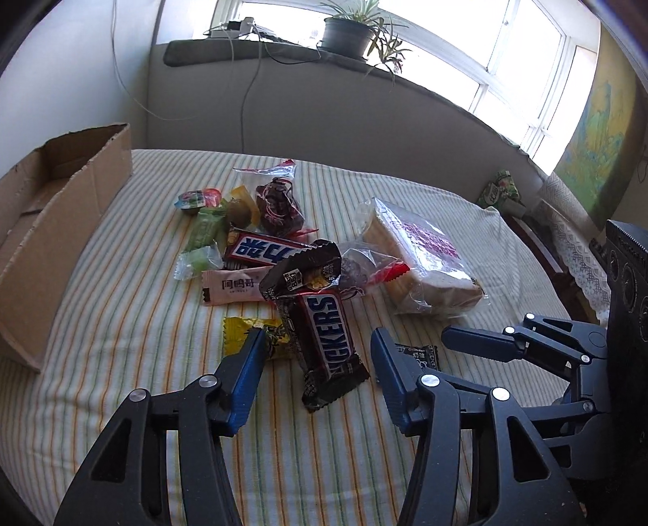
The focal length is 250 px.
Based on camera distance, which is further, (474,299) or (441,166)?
(441,166)

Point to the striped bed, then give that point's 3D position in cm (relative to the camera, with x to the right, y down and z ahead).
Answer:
[122,308], at (-12.1, 2.4, 11.7)

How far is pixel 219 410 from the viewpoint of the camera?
0.066 meters

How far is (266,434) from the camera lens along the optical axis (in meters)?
0.098

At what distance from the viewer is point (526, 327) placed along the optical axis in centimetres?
12.3

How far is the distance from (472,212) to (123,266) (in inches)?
18.32

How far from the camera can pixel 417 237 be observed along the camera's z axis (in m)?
0.174

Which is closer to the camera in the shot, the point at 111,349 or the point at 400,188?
the point at 111,349

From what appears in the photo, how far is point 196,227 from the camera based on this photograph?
6.70 inches

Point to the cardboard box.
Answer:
[53,227]

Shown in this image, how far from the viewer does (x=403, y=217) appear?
0.194m

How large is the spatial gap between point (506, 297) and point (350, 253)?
0.218 m

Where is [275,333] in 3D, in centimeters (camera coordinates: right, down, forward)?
(-2.3, 3.4, 12.8)

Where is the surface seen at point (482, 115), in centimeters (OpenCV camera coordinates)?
(112.8, -105.7, 120.0)

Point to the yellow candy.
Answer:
(243, 332)

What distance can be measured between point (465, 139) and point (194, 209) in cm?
81.6

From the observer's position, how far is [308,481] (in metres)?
0.085

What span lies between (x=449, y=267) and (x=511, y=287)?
16.8 centimetres

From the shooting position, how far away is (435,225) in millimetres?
288

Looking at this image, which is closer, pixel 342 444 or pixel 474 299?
pixel 342 444
